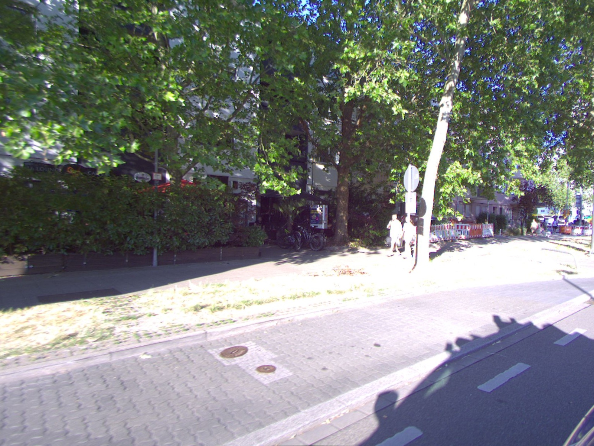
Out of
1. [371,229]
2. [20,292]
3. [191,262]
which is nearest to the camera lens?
[20,292]

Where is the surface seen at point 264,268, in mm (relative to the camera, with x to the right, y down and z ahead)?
(-903, 1231, 10482)

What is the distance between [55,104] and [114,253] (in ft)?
18.2

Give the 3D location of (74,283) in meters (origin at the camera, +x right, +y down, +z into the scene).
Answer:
(-4.68, 1.22, 7.99)

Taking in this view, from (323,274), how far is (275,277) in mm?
1155

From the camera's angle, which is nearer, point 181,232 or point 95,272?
point 95,272

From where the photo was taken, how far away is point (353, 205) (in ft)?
61.8

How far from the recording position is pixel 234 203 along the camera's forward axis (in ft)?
38.8

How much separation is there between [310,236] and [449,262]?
272 inches

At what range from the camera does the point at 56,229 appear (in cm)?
907

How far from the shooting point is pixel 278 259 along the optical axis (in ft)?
41.1

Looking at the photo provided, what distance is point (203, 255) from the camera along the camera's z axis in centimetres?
1161

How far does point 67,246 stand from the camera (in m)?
9.75

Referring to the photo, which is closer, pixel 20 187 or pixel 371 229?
pixel 20 187

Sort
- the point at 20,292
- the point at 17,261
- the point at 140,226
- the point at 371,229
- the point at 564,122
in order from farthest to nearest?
the point at 564,122 → the point at 371,229 → the point at 140,226 → the point at 17,261 → the point at 20,292

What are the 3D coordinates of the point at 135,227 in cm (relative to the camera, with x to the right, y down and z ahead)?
(-423, 11, 989)

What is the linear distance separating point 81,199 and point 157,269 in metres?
2.42

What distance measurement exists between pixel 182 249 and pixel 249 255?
2473 mm

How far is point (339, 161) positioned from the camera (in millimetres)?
17817

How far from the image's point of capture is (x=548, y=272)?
924 cm

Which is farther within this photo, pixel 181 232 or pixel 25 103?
pixel 181 232

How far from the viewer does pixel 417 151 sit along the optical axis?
12434 millimetres

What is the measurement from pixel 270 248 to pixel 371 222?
466 cm
